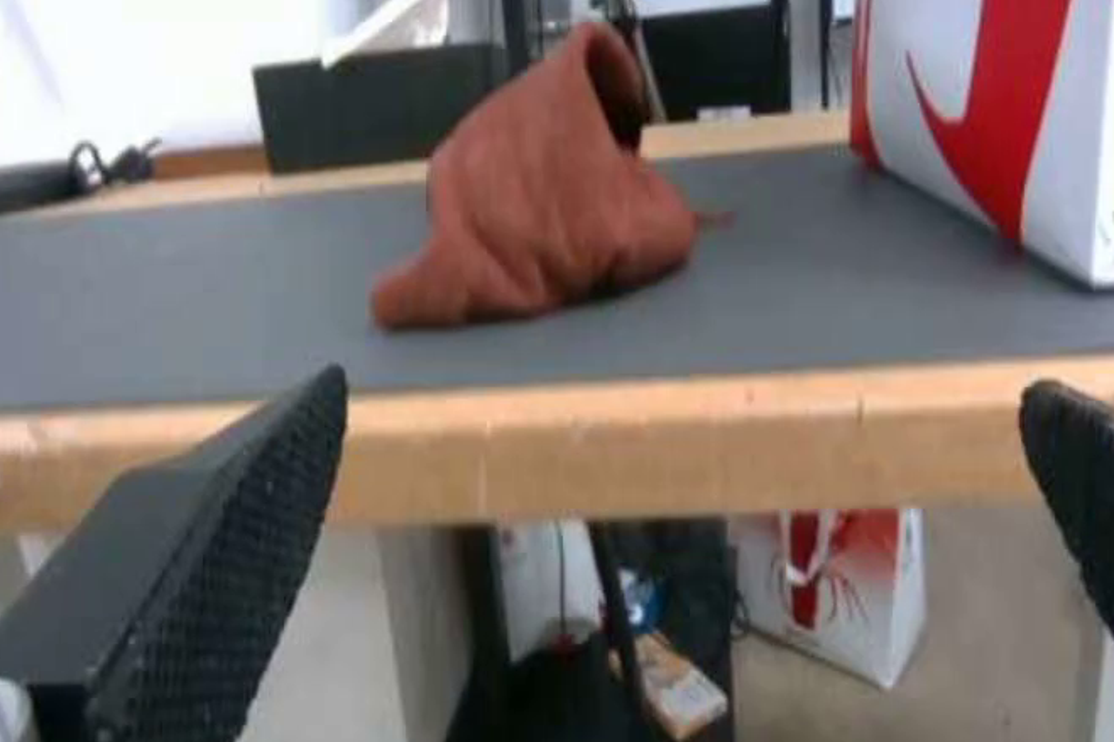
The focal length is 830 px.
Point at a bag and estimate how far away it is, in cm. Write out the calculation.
Location: (830, 582)
Opposite edges: (742, 601), (923, 597)
Apparent size = sqrt((923 - 742)^2 + (601 - 597)^2) = 181 px
True size ≈ 30.8 cm
Distance from the camera = focal length * true size / apparent size = 830 * 30.8 / 181 = 141.2 cm
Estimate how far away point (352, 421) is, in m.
0.238
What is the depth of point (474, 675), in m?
1.323
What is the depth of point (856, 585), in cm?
135.1
